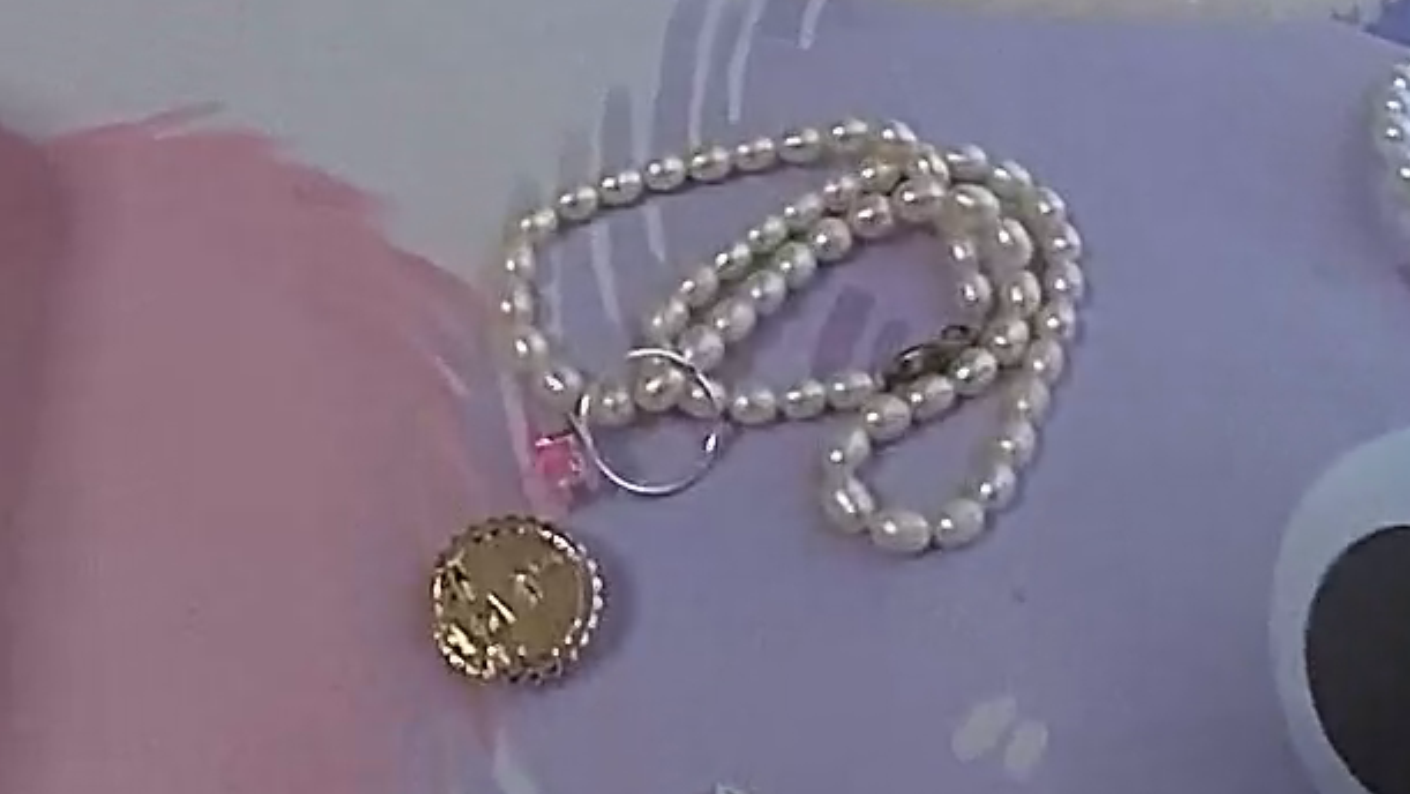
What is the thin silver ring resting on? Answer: It is resting partly on a strand of beads and partly on the purple surface.
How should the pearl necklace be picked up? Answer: Lift it gently and slowly so the strand doesn't snag or break.
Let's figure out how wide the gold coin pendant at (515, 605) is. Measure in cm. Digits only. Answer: 2.0
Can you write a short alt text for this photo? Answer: Assorted jewelry lying on a colorful printed surface in pink, purple and gray.
